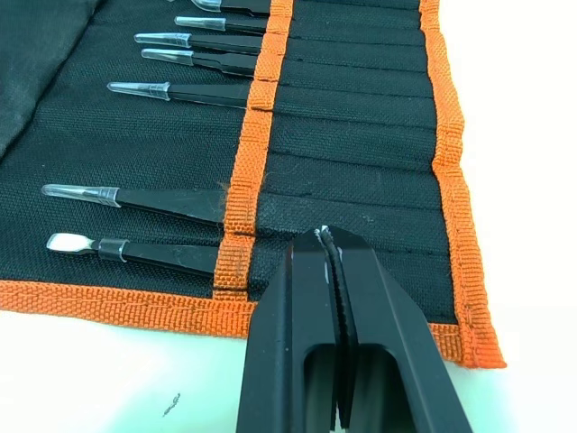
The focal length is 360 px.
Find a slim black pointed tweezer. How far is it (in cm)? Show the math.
Position in the image: (229, 95)
Edge pixels: (123, 93), (247, 96)
Apparent size = √((247 - 123)² + (96 - 93)²) = 124 px
True size ≈ 4.8 cm
Depth = focal length × true size / apparent size = 360 × 4.8 / 124 = 13.9 cm
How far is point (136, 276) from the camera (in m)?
0.099
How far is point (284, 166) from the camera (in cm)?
12.2
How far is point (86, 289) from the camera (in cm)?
9.7
